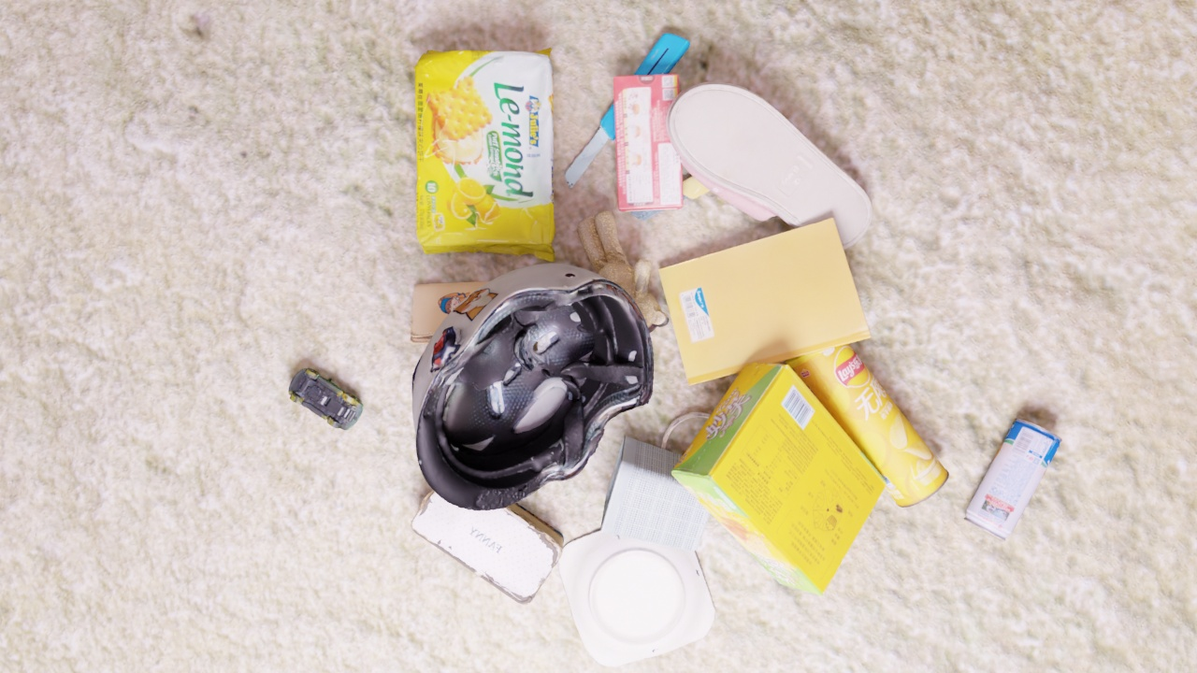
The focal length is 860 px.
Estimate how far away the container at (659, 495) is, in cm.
96.9
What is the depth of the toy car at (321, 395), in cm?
100.9
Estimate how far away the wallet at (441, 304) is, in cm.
99.6
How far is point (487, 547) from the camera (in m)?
0.967
